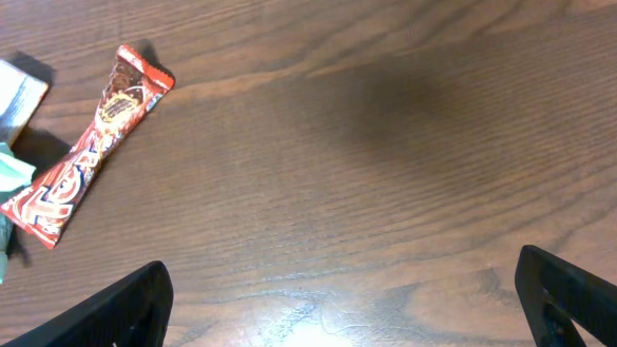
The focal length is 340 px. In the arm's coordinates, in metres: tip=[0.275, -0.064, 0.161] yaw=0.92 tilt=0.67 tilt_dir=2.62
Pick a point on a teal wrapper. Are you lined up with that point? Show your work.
Teal wrapper: pixel (17, 171)
Spot straight below the gripper: (358, 258)
Offset right in the image ≈ -0.267 m
Offset up in the image ≈ 0.064 m
Image right, in the arm's axes = (cos(yaw), sin(yaw)) = (cos(0.92), sin(0.92)) = (0.606, 0.796)
Image up, in the arm's axes = (-sin(yaw), cos(yaw)) = (-0.796, 0.606)
Move = offset right * image right + offset up * image up = -0.267 * (0.606, 0.796) + 0.064 * (-0.796, 0.606) = (-0.213, -0.174) m
New position = tip + move = (0.275, -0.064) + (-0.213, -0.174) = (0.062, -0.238) m
Length of the move = sqrt((-0.213)^2 + (-0.174)^2) = 0.275 m
Lined up (within 0.02 m)? 0.275 >= 0.02, so no
